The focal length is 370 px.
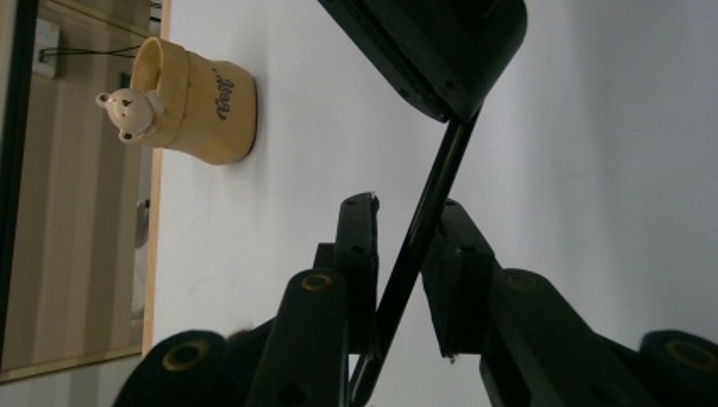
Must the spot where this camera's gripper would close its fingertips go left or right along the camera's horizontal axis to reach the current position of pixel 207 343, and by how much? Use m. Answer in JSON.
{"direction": "left", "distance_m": 0.035}

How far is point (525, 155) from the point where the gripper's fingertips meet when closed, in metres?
0.080

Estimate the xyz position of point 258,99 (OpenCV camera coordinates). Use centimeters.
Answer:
(-8.3, -8.6, 30.4)

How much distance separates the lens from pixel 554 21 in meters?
0.152

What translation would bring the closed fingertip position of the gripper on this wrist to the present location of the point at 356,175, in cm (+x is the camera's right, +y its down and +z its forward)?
(-1.2, -2.3, 11.0)

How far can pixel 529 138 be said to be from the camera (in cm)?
15.6

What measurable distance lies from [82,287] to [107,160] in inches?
17.52

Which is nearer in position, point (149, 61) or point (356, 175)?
point (356, 175)

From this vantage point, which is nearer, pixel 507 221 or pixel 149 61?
pixel 507 221

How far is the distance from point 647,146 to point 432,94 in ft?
0.315

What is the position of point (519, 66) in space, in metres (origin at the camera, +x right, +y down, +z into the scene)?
(0.071, -0.060, 0.161)

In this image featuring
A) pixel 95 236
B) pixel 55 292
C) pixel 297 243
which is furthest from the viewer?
pixel 95 236

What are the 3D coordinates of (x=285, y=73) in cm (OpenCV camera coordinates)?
(-5.6, -9.9, 28.1)

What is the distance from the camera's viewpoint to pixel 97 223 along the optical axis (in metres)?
1.264

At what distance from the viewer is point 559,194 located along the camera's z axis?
14.6 centimetres

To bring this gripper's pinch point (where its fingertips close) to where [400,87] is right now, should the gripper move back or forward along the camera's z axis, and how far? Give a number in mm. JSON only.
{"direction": "back", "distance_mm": 24}

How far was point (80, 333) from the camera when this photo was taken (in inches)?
46.98

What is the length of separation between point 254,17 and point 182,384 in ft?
1.095

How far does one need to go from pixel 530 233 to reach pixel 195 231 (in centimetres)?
31.3

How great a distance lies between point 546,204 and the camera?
0.489 feet

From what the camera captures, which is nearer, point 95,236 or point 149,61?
point 149,61

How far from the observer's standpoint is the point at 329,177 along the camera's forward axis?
23.9 centimetres

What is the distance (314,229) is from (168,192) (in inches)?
10.16

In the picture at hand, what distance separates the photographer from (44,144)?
3.866 ft

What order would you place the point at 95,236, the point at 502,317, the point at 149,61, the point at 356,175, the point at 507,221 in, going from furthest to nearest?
the point at 95,236 > the point at 149,61 > the point at 356,175 > the point at 507,221 > the point at 502,317

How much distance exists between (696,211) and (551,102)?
0.063 meters

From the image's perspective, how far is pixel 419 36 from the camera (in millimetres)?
68
